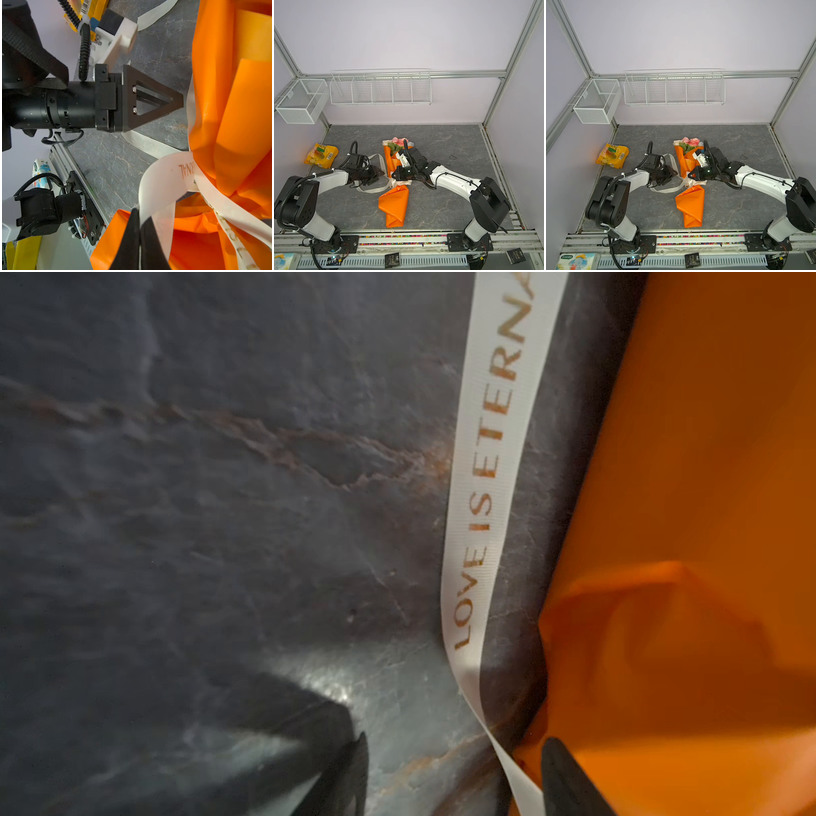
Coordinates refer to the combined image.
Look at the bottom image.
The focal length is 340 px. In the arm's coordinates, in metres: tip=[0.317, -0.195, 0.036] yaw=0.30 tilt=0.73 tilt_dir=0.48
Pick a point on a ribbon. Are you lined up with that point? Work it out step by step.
Ribbon: at (484, 491)
Spot straight below the gripper: (398, 717)
Gap right in the picture: about 0.035 m
Gap up in the picture: about 0.065 m
Picture right, in the arm's axes = (cos(yaw), sin(yaw)) = (cos(0.30), sin(0.30)) = (0.955, 0.296)
Picture up, in the arm's axes = (-sin(yaw), cos(yaw)) = (-0.296, 0.955)
Move = gap right * picture right + gap up * picture up = 0.035 * (0.955, 0.296) + 0.065 * (-0.296, 0.955) = (0.014, 0.072) m
Target = tip + move = (0.317, -0.195) + (0.014, 0.072) = (0.331, -0.123) m
Length of the move = sqrt(0.014^2 + 0.072^2) = 0.073 m
Lined up (within 0.02 m)? 0.073 >= 0.02, so no
